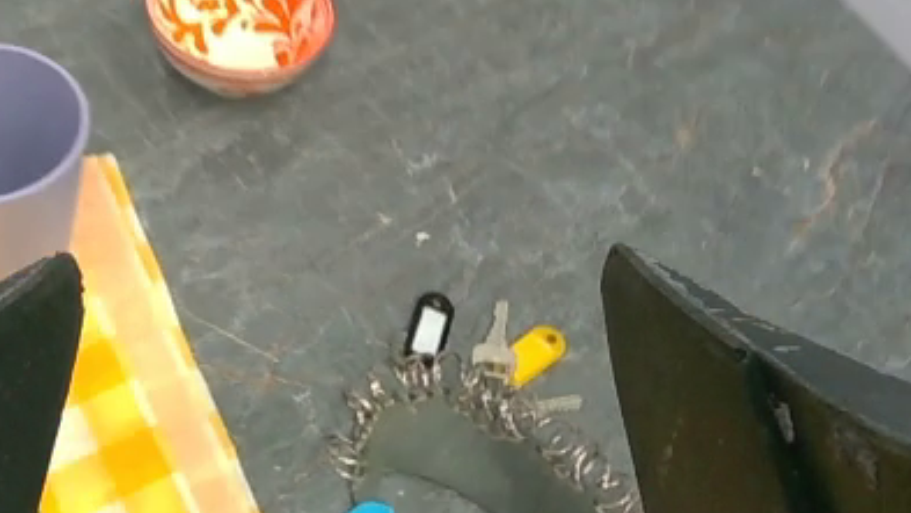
Left or right of the claw is the yellow-tagged key located at (x=541, y=344)?
right
How much farther forward along the tool axis is the yellow-tagged key located at (x=541, y=344) than the fingertips, in centimeters?
Looks like 16.8 centimeters.
